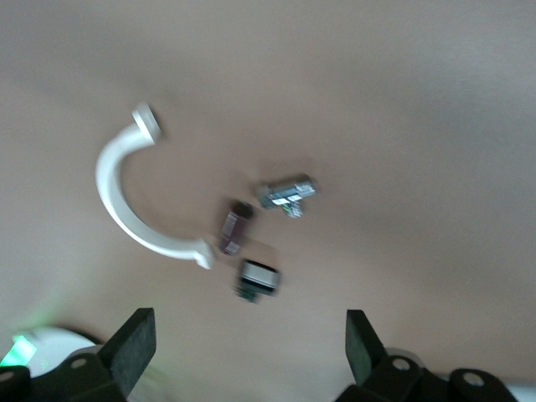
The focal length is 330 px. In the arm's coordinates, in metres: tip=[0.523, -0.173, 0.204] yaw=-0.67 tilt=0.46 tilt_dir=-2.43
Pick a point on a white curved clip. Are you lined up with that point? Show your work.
White curved clip: pixel (115, 204)
Going straight down, the gripper lands at: (277, 163)
Gap right in the picture ≈ -0.187 m
Gap up in the picture ≈ -0.051 m
Picture right, in the arm's axes = (cos(yaw), sin(yaw)) = (cos(-0.67), sin(-0.67)) = (0.784, -0.621)
Picture up, in the arm's axes = (-sin(yaw), cos(yaw)) = (0.621, 0.784)
Move = gap right × picture right + gap up × picture up = -0.187 × (0.784, -0.621) + (-0.051) × (0.621, 0.784) = (-0.178, 0.076) m
Target = tip + move = (0.523, -0.173) + (-0.178, 0.076) = (0.345, -0.097) m
Distance to move = √((-0.178)² + 0.076²) = 0.194 m
Lined up (within 0.02 m)? 0.194 ≥ 0.02, so no
